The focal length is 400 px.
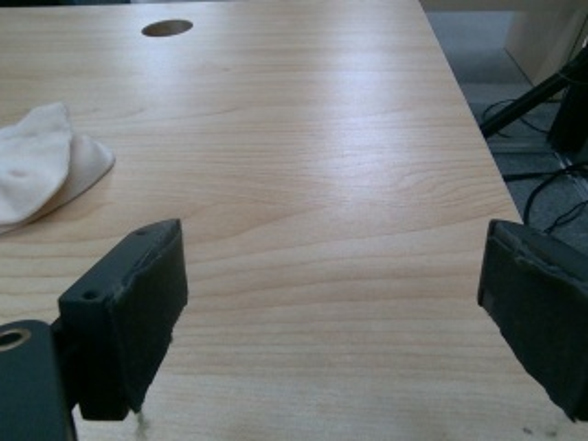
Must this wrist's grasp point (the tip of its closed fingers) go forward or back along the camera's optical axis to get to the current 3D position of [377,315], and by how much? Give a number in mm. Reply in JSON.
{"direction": "forward", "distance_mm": 34}

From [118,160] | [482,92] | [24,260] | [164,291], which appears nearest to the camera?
[164,291]

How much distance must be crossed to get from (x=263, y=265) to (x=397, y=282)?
5.5 cm

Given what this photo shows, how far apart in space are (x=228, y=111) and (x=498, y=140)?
137.1 centimetres

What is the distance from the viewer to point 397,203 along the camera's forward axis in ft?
0.625

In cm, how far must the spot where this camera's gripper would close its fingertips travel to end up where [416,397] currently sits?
5.8

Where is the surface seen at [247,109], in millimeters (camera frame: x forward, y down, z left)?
(265, -74, 31)

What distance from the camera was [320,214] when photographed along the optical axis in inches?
7.39

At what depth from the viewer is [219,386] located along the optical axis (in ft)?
0.428

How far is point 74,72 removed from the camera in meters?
0.326

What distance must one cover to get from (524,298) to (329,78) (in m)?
0.247

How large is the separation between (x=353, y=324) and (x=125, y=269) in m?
0.093

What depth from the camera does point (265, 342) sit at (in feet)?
0.463

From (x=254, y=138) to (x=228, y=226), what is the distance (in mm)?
75

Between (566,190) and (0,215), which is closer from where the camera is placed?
(0,215)

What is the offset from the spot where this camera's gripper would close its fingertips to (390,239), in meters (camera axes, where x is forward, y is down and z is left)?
(0.061, 0.002, -0.031)

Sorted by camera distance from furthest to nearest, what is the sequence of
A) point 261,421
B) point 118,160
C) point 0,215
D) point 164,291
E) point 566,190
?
point 566,190 → point 118,160 → point 0,215 → point 261,421 → point 164,291

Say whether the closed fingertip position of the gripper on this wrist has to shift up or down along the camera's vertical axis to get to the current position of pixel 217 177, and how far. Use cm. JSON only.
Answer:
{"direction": "up", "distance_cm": 2.9}

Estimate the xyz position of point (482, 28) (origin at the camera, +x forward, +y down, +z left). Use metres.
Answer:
(2.090, -1.020, -1.000)

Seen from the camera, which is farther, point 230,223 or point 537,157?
point 537,157

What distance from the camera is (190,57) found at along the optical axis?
33.5cm

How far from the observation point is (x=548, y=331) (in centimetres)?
7.2

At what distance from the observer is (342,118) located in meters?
0.250

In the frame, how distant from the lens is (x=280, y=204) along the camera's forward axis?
7.63 inches

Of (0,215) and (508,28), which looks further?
(508,28)

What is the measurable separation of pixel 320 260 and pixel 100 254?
97 mm

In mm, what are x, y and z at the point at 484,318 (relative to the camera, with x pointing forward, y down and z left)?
(142, 35, -68)
